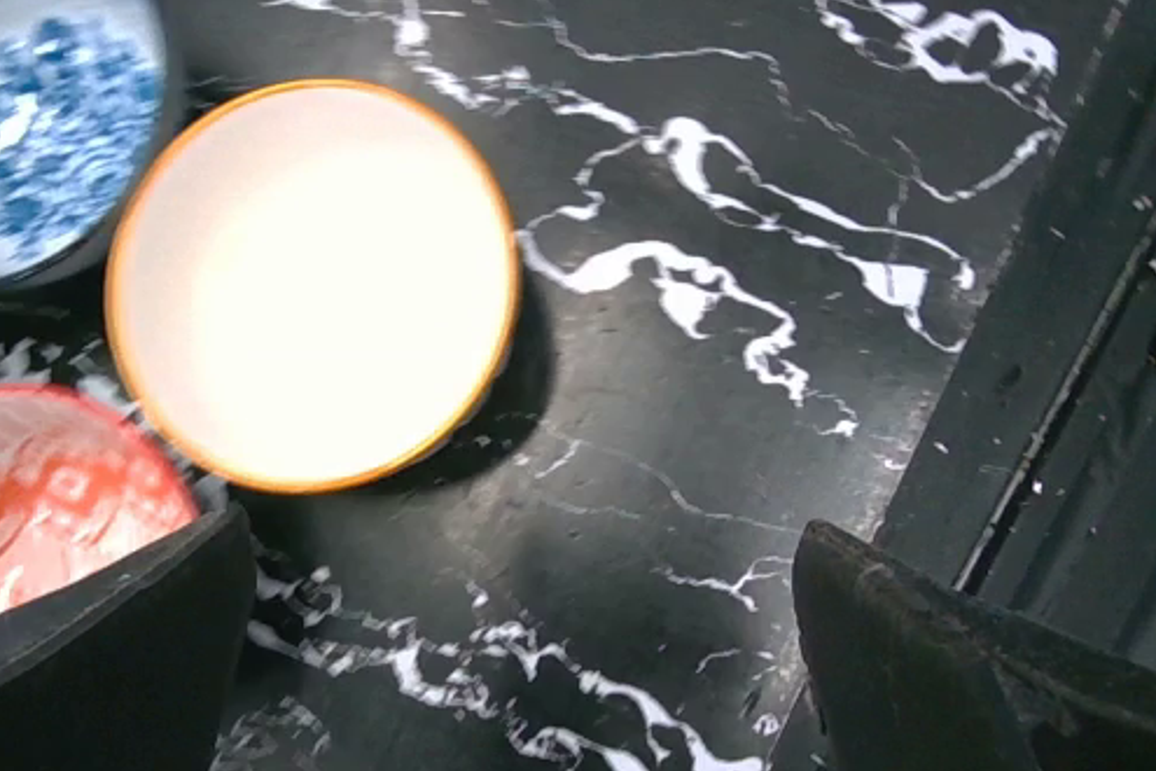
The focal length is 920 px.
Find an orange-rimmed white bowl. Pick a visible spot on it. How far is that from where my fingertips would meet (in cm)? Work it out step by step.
Where the fingertips would meet: pixel (518, 543), depth ≈ 14.9 cm
Orange-rimmed white bowl: pixel (316, 279), depth ≈ 26.3 cm
Forward = object depth - fingertip depth = 26.3 - 14.9 = 11.4 cm
Right of the fingertips ≈ -5.9 cm
Down from the fingertips ≈ -6.1 cm
Total distance = √(forward² + right² + down²) = √(11.4² + (-5.9)² + (-6.1)²) = 14.2 cm
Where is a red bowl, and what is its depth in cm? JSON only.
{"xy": [10, 491], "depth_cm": 28.1}
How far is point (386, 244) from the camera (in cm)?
26.3
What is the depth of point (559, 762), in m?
0.272
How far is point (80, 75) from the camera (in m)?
0.301
